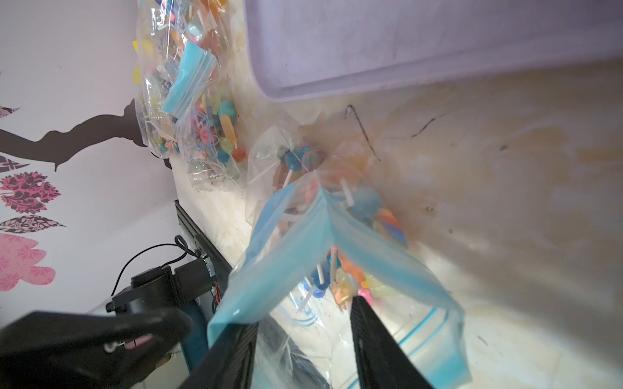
If the end effector should aim straight at the ziploc bag at column 325, row 249, what in-plane move is needed, in cm? Roughly is fine.
The move is 1 cm to the right and 3 cm up.

